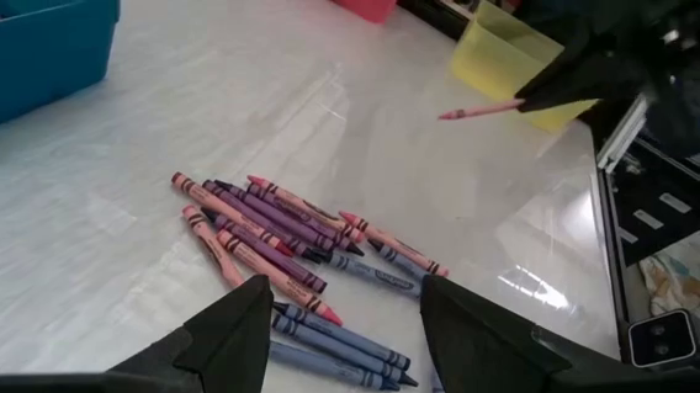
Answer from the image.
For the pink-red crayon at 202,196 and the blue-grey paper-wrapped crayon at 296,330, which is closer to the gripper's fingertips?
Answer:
the blue-grey paper-wrapped crayon
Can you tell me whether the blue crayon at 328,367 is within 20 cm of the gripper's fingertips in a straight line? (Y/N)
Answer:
Y
